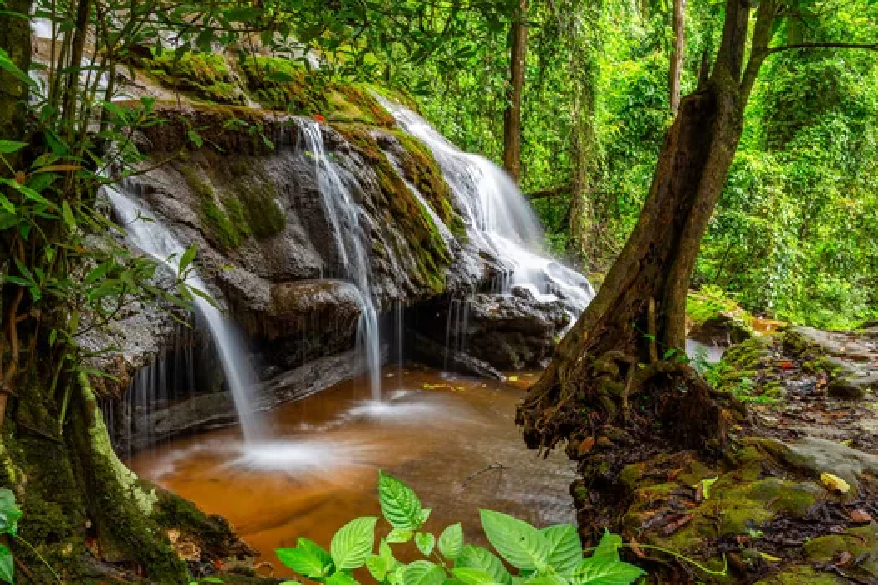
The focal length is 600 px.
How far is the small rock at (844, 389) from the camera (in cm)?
416.6
